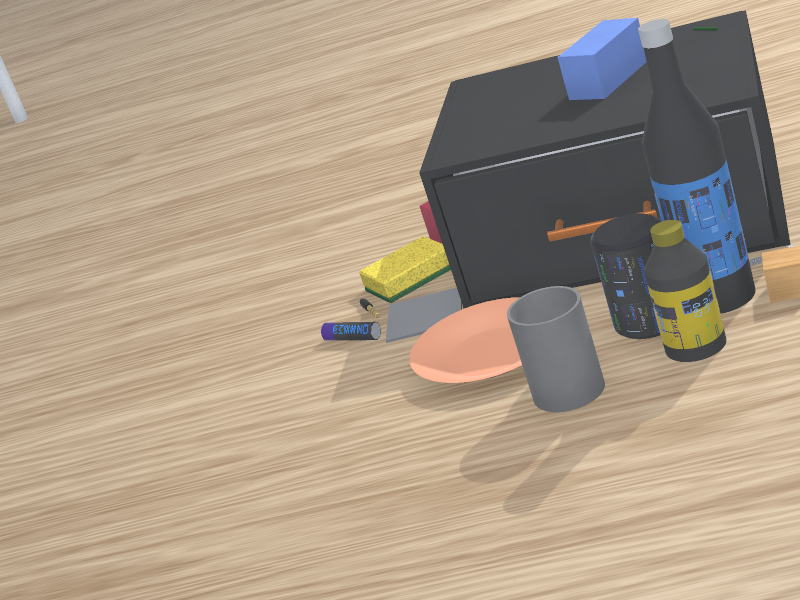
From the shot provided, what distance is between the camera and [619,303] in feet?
4.89

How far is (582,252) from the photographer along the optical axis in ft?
5.30

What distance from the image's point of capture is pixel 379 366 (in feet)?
5.34

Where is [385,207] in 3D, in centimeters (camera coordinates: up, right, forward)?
(12.7, -2.0, 202.7)

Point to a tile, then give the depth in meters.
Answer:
(420,314), 1.700 meters

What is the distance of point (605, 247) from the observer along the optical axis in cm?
146.6

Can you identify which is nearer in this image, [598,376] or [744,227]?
[598,376]

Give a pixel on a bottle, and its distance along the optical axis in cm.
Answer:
(683, 295), 140.6 cm

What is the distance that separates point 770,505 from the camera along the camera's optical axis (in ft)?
3.97

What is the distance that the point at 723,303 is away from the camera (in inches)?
58.91

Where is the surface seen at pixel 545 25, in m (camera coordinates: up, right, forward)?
(0.469, 0.249, 2.528)

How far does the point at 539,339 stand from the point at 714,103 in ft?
1.10

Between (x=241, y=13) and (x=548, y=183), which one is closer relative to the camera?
(x=548, y=183)

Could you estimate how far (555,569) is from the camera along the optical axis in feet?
4.01

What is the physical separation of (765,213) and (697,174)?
0.528 feet

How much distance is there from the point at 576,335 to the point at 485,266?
10.26 inches

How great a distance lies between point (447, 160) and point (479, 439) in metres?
0.34

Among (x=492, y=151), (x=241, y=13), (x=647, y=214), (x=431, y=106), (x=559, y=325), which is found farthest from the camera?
(x=241, y=13)

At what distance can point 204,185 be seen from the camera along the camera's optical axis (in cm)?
233.9
